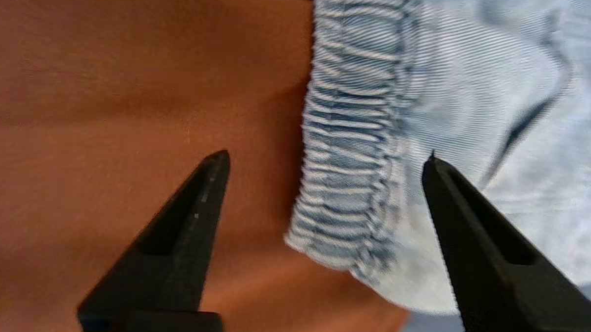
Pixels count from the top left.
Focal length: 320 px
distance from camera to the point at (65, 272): 13 cm
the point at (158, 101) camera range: 13 cm
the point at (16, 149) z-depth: 12 cm
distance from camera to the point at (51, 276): 13 cm
